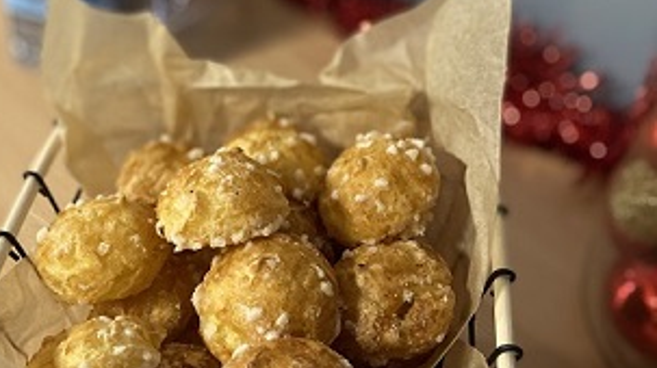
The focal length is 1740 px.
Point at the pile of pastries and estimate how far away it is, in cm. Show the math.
Pixel: (252, 293)
Edge pixels: (31, 358), (443, 263)
Apparent span = √((443 - 31)² + (358 - 263)²) = 423 px
Actual span ≈ 13.8 cm
Depth = focal length × actual span / apparent span = 1740 × 13.8 / 423 = 56.8 cm
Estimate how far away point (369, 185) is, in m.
0.589
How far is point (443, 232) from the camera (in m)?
0.629
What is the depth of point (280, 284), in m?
0.547
